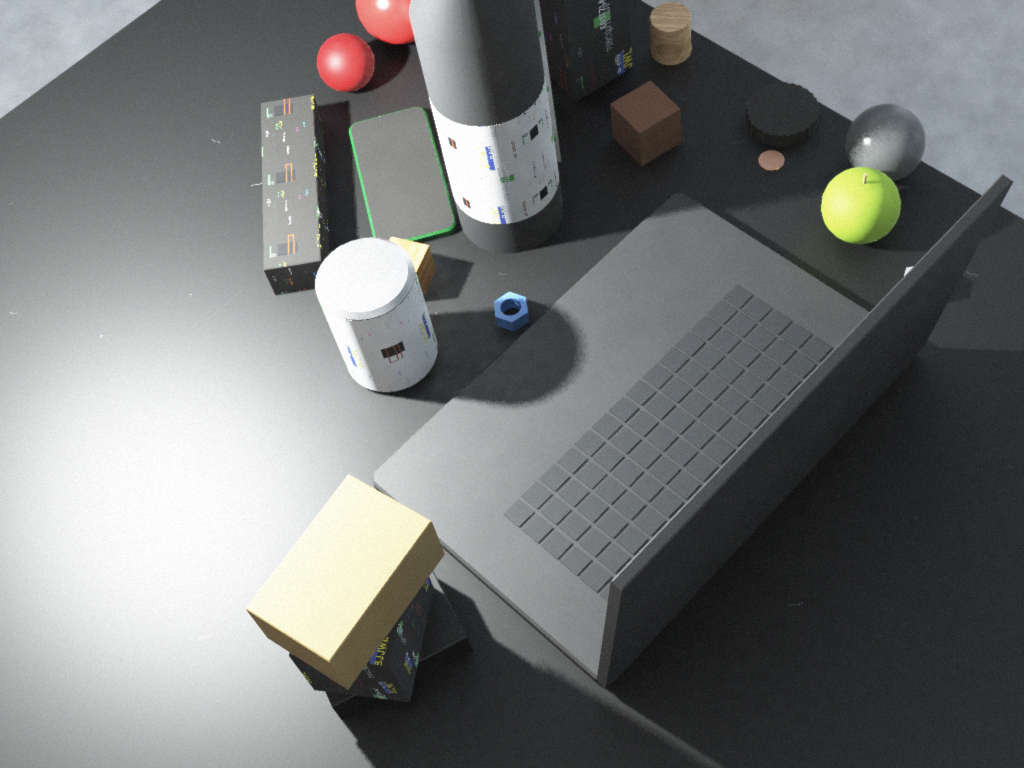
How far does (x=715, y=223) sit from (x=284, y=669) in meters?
0.48

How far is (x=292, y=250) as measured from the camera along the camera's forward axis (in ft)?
3.64

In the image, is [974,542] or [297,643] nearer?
[297,643]

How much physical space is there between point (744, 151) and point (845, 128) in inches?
3.45

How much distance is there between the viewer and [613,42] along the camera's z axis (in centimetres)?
117.8

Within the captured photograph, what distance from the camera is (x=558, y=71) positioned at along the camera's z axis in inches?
47.27

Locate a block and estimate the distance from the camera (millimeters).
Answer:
(646, 123), 1127 millimeters

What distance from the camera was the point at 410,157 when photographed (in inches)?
46.62

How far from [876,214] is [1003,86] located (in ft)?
3.99

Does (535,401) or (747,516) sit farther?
(535,401)

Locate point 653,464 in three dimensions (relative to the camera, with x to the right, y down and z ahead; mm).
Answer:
(103, 59, 996)

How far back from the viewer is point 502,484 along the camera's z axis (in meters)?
1.00

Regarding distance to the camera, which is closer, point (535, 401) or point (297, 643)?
point (297, 643)

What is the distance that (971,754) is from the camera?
0.87m

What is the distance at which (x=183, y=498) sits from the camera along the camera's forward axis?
104.3 centimetres

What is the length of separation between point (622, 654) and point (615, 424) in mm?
202

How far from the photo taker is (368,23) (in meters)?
1.23

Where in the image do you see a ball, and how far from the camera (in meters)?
(886, 140), 1.069 meters

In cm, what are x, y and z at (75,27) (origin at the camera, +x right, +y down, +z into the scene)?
(-78.4, -64.0, 244.5)
